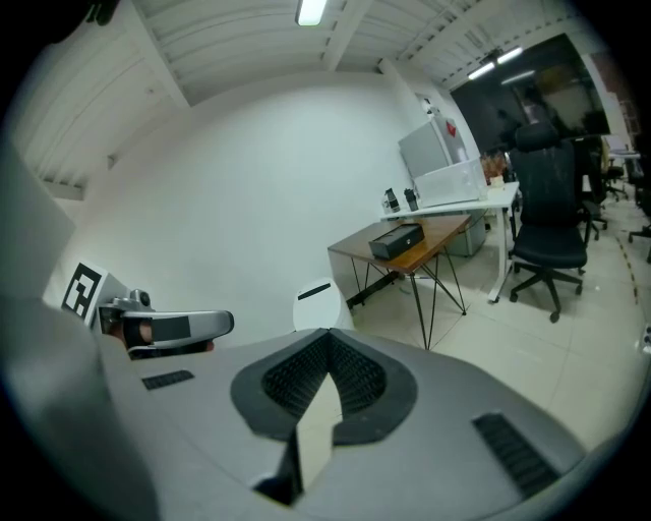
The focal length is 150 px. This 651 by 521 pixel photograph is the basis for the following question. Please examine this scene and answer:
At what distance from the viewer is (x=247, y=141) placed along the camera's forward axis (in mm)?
1124

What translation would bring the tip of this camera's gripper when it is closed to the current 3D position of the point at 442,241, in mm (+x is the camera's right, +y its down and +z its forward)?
(519, -112, 484)

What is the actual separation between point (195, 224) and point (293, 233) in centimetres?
88.7

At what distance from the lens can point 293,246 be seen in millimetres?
1372

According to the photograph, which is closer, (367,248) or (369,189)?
(367,248)

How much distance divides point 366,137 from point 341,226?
3.515ft

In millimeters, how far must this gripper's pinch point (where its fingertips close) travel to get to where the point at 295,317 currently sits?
1059

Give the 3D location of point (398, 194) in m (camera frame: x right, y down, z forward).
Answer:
(0.819, -0.699, 1.634)

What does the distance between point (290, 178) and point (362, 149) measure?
0.859m

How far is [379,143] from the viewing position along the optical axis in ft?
4.929

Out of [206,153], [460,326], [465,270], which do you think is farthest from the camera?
[465,270]

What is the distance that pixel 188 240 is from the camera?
3.550 ft

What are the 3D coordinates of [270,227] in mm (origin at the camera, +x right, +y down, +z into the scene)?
(-506, -242, 1290)

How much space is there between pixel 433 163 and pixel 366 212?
0.882 m

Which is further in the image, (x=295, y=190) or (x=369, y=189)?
(x=369, y=189)

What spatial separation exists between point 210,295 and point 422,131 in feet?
8.456

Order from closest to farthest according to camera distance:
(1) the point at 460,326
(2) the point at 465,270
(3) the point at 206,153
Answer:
(1) the point at 460,326
(3) the point at 206,153
(2) the point at 465,270

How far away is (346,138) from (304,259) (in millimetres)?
1329

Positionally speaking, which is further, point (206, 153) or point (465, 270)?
point (465, 270)

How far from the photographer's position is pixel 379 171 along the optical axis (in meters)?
1.536

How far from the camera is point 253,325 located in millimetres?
1339

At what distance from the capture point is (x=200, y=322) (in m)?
0.108

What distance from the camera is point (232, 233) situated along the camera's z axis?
1.199 meters

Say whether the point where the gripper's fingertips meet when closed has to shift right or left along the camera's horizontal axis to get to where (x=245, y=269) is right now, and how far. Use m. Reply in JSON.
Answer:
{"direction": "left", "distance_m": 0.721}

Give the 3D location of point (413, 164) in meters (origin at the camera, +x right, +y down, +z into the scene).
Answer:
(0.967, -1.023, 1.460)

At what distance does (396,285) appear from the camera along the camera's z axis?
1.643 metres

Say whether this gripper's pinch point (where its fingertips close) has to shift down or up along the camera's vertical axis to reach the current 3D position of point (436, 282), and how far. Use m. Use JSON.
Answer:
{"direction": "down", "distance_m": 0.116}
